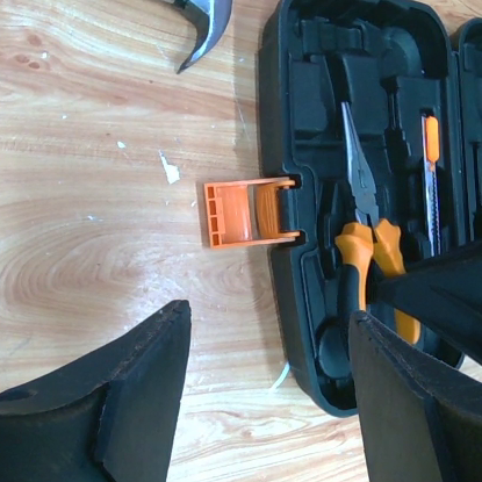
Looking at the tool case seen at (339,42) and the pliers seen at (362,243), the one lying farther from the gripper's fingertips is the tool case.
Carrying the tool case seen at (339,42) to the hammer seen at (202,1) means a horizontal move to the left in the frame.
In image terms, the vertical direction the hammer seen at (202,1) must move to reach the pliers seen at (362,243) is down.
